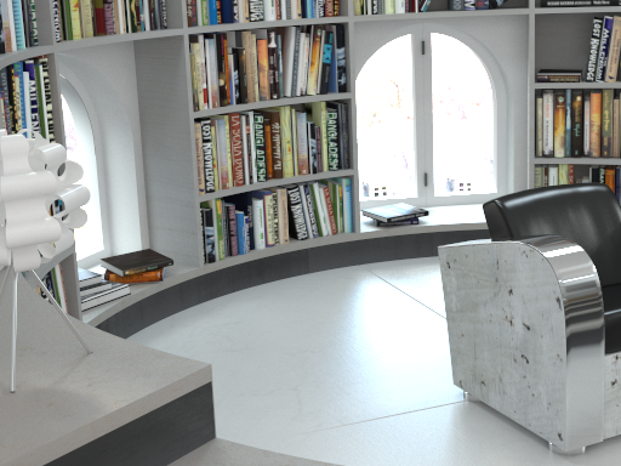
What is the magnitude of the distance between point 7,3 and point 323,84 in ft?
6.42

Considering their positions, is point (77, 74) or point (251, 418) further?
point (77, 74)

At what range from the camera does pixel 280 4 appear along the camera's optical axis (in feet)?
17.2

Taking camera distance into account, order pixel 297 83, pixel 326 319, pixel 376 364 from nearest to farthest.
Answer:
pixel 376 364, pixel 326 319, pixel 297 83

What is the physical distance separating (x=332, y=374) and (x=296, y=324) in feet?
2.04

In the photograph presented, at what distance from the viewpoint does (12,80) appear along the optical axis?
3.65m

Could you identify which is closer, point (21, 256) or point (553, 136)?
point (21, 256)

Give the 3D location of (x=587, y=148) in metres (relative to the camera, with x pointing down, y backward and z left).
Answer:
(-0.44, -5.53, -1.44)

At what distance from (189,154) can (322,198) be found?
33.4 inches

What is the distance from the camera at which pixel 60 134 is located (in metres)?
4.09

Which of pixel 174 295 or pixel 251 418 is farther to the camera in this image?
pixel 174 295

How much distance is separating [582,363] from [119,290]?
215 centimetres

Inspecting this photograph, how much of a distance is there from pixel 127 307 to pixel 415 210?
179 centimetres

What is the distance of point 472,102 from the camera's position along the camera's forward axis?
32.5m

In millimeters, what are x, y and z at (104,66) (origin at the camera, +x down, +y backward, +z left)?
(-760, -4909, 935)

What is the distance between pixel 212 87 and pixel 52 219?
2.84m

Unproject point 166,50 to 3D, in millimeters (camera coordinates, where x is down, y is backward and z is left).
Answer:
(-831, -4895, 653)

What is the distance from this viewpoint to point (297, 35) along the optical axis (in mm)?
5244

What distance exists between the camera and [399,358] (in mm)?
4276

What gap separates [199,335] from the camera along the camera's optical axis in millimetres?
4658

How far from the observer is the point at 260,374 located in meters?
4.18

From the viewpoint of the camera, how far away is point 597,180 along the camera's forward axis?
18.2 feet

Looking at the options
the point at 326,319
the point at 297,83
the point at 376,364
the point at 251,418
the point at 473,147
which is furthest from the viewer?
the point at 473,147
